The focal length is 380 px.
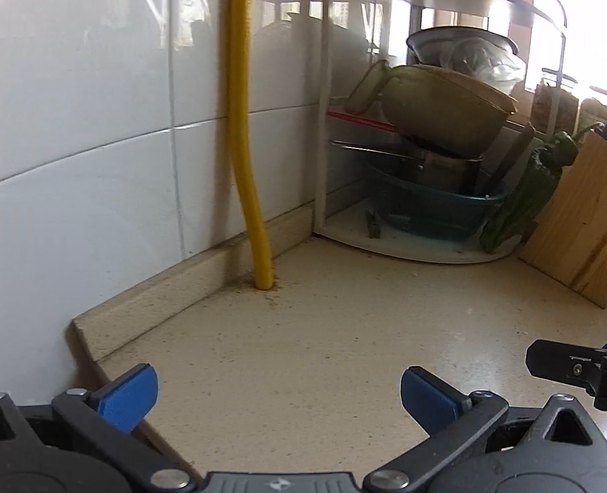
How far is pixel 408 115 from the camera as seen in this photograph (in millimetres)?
420

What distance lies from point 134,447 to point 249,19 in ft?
1.042

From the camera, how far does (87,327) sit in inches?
9.95

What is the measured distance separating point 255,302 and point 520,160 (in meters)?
0.409

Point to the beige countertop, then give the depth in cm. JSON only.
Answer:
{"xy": [326, 334], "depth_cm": 31.0}

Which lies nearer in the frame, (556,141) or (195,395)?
(195,395)

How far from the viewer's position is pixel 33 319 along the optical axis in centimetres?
21.9

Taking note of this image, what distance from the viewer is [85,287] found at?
25.2cm

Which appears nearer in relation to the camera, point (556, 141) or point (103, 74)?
point (103, 74)

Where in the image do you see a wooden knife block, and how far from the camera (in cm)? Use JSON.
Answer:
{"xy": [586, 219], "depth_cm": 36.9}

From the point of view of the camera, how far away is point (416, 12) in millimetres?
469

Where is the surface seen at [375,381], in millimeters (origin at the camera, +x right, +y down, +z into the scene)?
(56, 101, 269)

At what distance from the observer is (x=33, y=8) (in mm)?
149

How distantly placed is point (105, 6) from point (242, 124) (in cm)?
15.8

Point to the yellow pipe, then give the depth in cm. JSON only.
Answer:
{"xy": [243, 133], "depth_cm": 31.7}

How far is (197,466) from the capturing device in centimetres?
19.8

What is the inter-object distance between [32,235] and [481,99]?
458 millimetres

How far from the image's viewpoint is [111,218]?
0.838ft

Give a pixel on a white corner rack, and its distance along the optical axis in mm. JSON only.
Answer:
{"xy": [426, 244], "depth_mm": 435}

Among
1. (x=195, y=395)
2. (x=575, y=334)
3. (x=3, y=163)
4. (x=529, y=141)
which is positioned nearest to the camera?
(x=3, y=163)

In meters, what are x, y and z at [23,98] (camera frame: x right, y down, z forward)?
(-0.168, -0.097, 0.169)
